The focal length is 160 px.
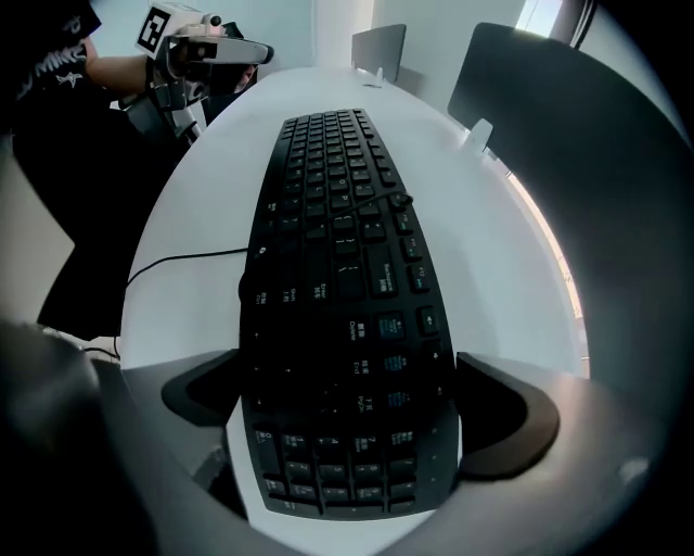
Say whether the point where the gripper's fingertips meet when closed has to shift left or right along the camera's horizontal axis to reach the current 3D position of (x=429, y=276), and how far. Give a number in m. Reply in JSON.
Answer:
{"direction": "right", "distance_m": 0.065}

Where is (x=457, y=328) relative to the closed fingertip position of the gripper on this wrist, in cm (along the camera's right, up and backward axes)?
(9.4, 1.1, -0.3)

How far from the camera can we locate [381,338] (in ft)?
0.316

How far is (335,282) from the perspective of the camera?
0.106m

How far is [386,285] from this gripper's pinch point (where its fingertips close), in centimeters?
5.7

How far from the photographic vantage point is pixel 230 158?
0.193m

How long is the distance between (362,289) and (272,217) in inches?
3.57

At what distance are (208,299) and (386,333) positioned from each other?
14.5cm

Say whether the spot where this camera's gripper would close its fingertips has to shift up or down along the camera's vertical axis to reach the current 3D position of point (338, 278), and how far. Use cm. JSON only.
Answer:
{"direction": "up", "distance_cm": 5.1}

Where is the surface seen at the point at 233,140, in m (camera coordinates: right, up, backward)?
(-0.211, 0.253, -0.219)

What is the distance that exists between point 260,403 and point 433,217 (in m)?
0.215

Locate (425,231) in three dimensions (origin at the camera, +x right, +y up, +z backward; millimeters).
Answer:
(75, 40, -141)

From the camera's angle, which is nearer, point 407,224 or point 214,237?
point 407,224

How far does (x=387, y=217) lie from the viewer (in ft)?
0.387

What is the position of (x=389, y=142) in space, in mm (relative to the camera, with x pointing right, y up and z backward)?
(66, 199, -202)

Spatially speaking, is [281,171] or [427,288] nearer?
[427,288]

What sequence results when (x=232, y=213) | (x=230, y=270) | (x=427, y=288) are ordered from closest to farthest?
1. (x=427, y=288)
2. (x=230, y=270)
3. (x=232, y=213)

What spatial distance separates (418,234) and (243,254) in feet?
0.476

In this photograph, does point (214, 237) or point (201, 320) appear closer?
point (201, 320)

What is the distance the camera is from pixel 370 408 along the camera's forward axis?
8.1 cm

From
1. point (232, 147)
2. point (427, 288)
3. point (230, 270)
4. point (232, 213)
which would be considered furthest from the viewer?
point (232, 147)

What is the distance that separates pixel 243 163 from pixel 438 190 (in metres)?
0.263

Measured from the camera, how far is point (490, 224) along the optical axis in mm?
149

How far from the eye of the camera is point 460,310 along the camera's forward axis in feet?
0.376

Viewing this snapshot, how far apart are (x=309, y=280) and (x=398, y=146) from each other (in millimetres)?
239

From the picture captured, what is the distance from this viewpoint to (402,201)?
11.9 centimetres

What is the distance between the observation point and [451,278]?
12.4 centimetres
